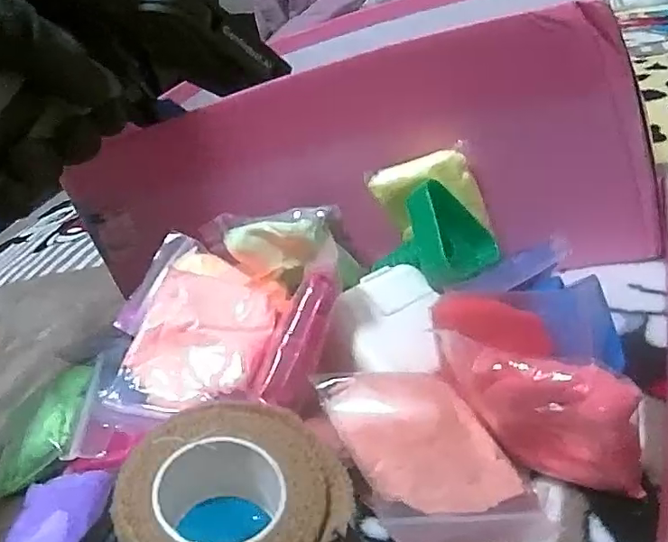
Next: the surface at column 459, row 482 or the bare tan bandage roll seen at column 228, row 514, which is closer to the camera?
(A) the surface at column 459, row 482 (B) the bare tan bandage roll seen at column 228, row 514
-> B
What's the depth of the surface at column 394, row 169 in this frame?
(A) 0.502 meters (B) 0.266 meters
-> B
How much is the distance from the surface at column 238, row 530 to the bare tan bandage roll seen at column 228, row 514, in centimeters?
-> 0.5 centimeters
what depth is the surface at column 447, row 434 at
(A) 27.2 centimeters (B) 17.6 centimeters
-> B
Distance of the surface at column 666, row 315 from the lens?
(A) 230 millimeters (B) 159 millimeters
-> A
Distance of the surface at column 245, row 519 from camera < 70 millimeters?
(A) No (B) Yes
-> A
